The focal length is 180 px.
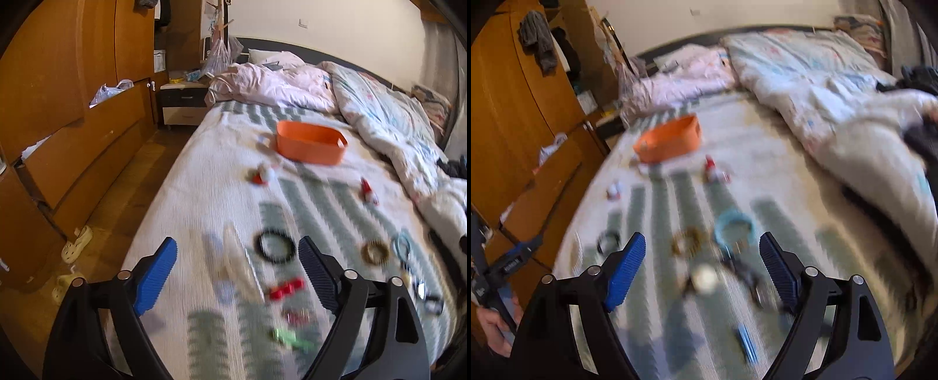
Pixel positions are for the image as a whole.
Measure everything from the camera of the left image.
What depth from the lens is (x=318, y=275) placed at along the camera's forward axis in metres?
0.081

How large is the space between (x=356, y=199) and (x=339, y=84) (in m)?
0.895

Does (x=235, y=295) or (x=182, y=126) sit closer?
(x=235, y=295)

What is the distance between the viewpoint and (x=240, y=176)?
377mm

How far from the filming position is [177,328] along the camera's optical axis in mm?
162

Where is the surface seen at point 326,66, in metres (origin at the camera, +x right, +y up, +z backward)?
(0.649, 0.873, -0.923)

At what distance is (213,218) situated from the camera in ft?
0.961

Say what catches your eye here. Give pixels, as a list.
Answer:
- black beaded bracelet (275, 246)

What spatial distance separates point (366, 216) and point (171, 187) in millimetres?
419

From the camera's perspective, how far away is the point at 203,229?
10.85 inches

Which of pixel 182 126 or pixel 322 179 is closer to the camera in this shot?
pixel 322 179

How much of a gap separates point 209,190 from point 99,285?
0.287m

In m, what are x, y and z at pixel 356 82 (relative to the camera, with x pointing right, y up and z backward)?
(0.807, 0.713, -0.825)

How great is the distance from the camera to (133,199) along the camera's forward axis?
887 mm

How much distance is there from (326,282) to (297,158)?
1.352 ft

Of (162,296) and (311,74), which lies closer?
(162,296)

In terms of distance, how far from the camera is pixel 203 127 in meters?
0.633

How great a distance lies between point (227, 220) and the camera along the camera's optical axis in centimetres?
29.2
